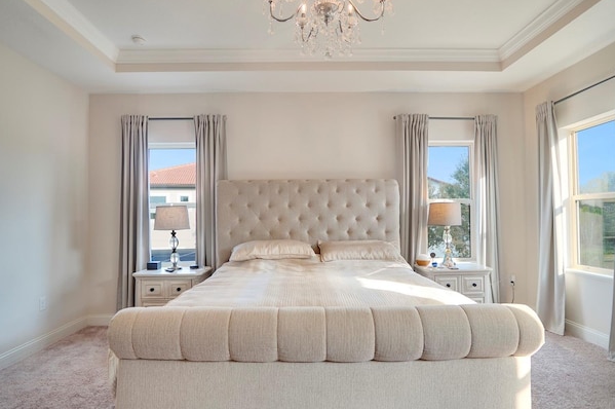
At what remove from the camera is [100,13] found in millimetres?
2757

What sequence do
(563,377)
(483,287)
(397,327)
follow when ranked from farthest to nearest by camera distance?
(483,287) > (563,377) > (397,327)

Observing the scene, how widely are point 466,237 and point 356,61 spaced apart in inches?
94.6

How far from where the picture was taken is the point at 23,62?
9.89ft

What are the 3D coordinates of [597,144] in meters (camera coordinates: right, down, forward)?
(2.80, -0.58, 3.19)

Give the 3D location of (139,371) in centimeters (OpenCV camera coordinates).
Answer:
(-68, 67, 135)

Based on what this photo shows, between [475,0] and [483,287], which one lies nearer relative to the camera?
[475,0]

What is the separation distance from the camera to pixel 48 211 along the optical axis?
3314mm

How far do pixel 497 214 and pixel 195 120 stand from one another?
3605 millimetres

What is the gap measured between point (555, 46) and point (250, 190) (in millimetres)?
3189

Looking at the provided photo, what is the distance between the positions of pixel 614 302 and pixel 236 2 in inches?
153

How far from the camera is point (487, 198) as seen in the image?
380 cm

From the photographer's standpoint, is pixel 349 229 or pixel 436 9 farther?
pixel 349 229

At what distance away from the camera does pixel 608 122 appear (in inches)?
121

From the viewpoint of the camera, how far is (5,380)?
8.18 feet

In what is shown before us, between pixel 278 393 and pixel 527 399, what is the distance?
104 centimetres

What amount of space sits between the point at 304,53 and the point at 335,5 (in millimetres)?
1428

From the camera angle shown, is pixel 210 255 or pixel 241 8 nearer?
pixel 241 8

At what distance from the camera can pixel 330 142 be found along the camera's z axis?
12.8 ft

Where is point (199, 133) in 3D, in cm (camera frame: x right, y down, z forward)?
(-122, -81, 380)

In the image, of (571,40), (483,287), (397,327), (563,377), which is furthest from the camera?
(483,287)

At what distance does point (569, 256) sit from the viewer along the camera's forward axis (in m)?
3.39

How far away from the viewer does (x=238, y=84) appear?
3698mm
